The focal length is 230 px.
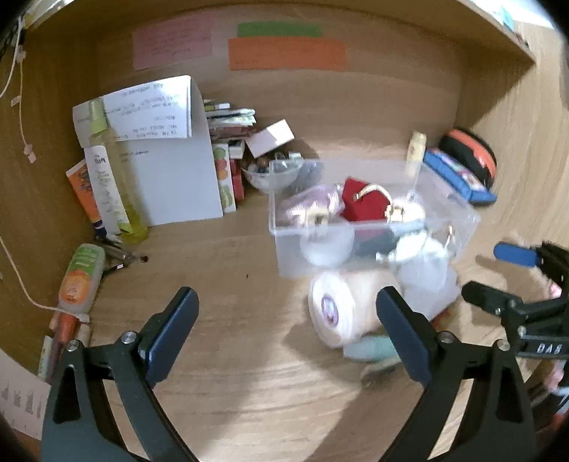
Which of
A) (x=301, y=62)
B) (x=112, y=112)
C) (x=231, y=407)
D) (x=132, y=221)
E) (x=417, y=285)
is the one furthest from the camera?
(x=301, y=62)

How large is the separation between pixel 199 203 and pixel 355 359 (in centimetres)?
28.7

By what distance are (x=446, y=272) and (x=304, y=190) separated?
240mm

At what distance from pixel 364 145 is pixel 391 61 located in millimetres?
196

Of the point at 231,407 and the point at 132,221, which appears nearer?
the point at 231,407

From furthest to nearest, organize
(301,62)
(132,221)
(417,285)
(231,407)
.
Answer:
(301,62), (132,221), (417,285), (231,407)

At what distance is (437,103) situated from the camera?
1.250 feet

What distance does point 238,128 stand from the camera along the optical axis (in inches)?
11.08

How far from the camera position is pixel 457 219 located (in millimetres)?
208

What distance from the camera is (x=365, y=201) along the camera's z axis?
0.29 metres

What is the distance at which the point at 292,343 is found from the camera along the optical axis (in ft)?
0.63

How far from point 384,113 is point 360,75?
9.6cm

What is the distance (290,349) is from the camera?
0.19m

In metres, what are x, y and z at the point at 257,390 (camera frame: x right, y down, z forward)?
(-0.022, 0.132, 0.157)

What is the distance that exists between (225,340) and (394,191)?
13.49 inches

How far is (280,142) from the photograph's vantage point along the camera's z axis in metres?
0.34

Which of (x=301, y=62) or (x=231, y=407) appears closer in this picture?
(x=231, y=407)

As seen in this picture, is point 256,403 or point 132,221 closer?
point 256,403

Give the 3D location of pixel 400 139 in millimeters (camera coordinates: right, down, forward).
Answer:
(257, -201, 436)

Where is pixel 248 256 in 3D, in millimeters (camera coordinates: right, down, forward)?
(-44, 32, 279)

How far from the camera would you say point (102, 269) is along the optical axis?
24.0 cm

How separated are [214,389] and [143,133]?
27.7 centimetres

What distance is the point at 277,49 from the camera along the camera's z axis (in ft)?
0.98
